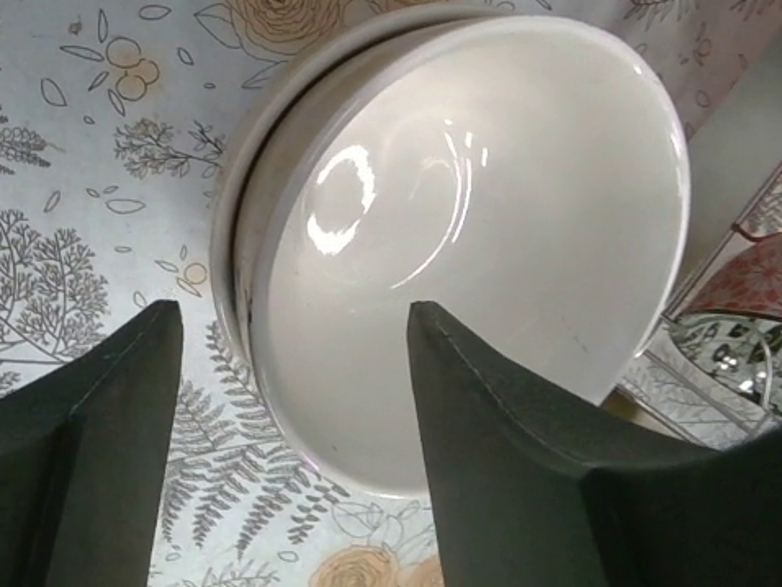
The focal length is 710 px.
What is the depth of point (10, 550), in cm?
6.3
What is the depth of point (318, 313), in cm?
19.5
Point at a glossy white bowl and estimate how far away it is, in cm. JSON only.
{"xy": [467, 182], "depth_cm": 20.1}
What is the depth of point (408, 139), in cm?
19.4
